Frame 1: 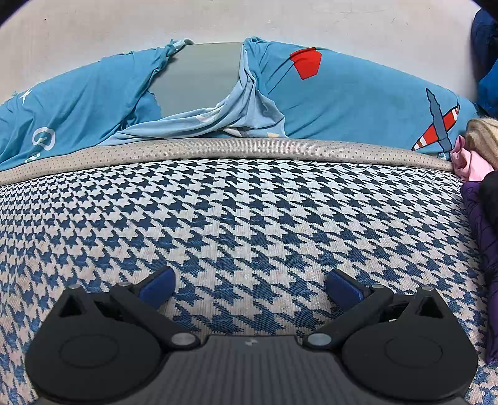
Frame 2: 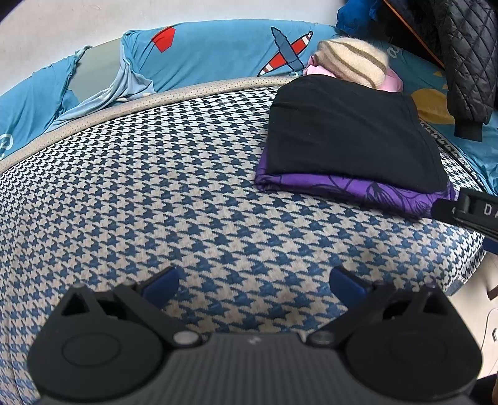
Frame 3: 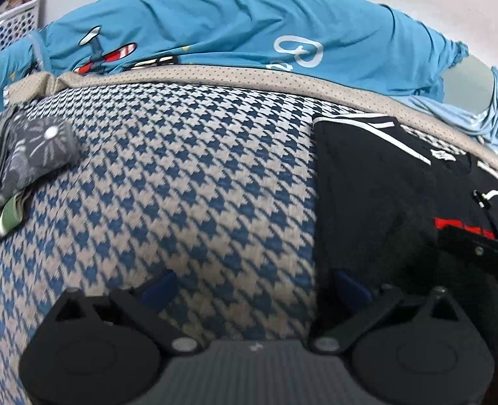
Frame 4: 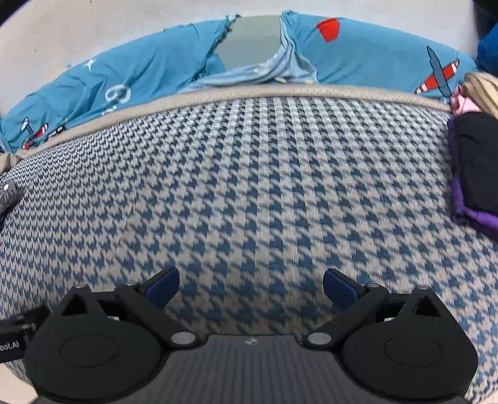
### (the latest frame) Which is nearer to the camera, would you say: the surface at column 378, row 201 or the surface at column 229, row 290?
The surface at column 229, row 290 is closer to the camera.

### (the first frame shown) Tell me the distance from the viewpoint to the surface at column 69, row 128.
29.4 cm, roughly.

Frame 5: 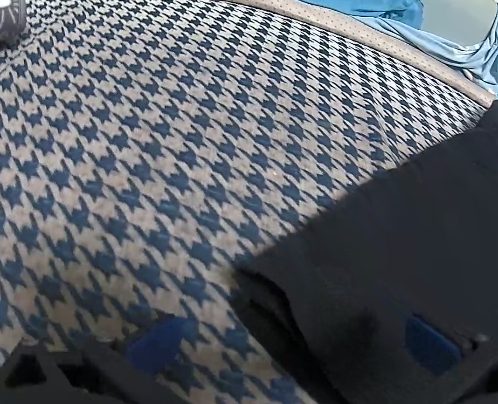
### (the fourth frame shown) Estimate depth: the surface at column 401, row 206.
Somewhere near 22.5 cm.

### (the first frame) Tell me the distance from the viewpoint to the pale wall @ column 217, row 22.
Around 30.9 cm.

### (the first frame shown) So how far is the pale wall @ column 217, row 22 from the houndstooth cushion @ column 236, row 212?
It comes to 36.5 cm.

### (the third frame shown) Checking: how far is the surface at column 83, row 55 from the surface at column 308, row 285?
Estimated: 57.5 cm.

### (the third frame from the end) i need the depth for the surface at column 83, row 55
Roughly 35.0 cm.

